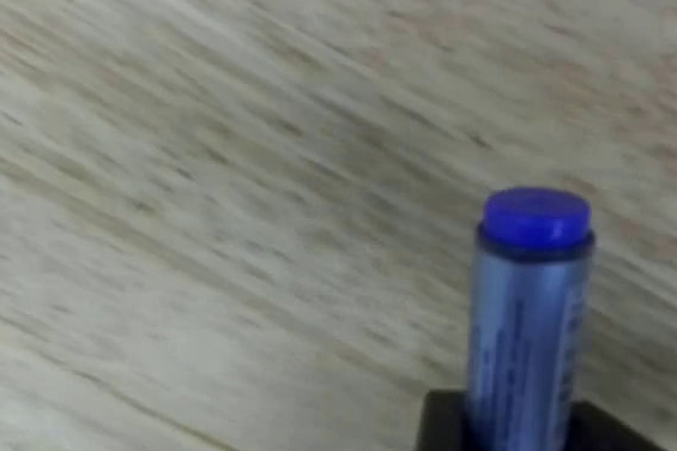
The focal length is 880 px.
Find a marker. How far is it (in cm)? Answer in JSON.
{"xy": [526, 331], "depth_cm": 13.8}
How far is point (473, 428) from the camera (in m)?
0.152
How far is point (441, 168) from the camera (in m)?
0.174
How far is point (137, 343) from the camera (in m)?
0.205
